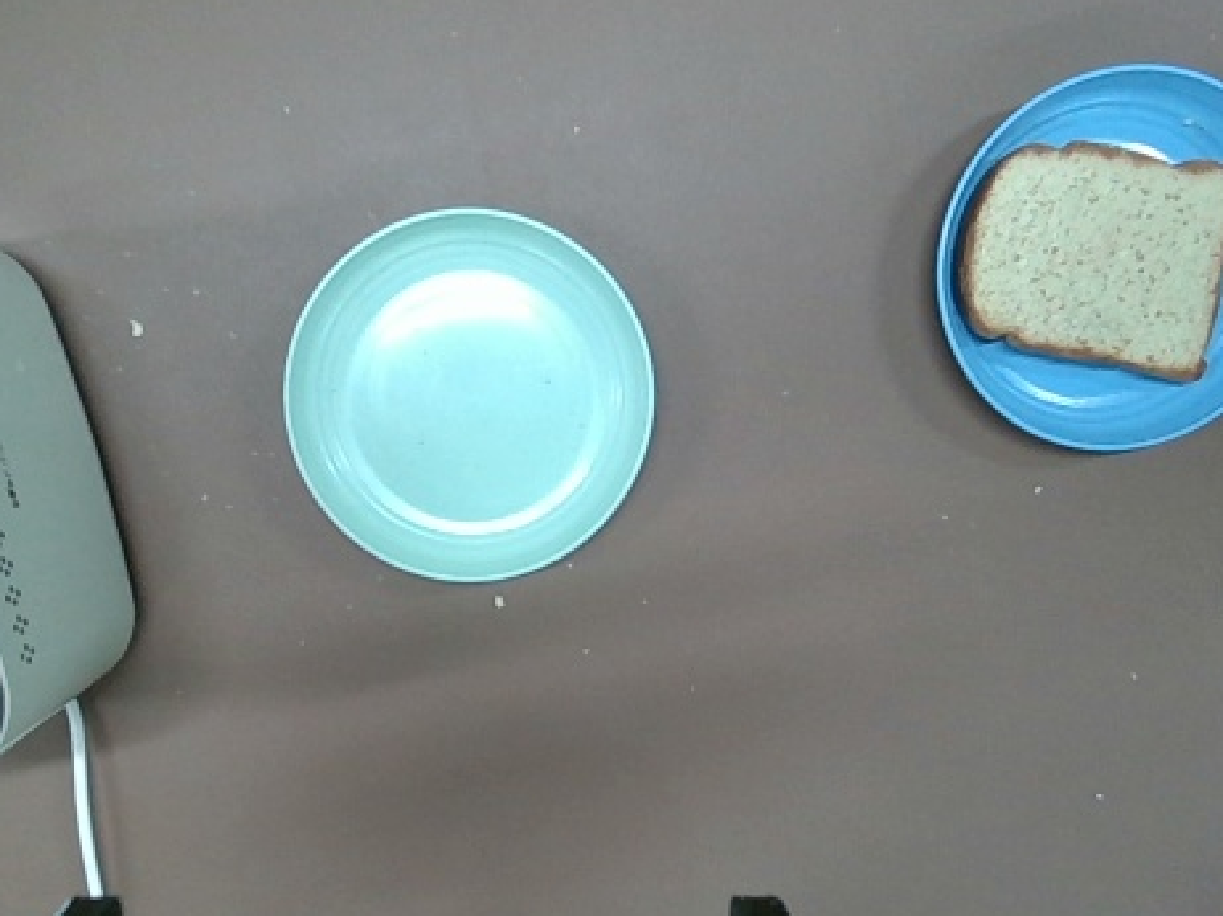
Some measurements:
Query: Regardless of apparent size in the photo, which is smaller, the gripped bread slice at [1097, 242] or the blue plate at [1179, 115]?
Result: The gripped bread slice.
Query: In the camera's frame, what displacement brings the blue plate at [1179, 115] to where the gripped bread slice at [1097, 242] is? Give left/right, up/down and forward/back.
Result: Left by 4.6 centimetres, down by 6.9 centimetres, back by 0.3 centimetres.
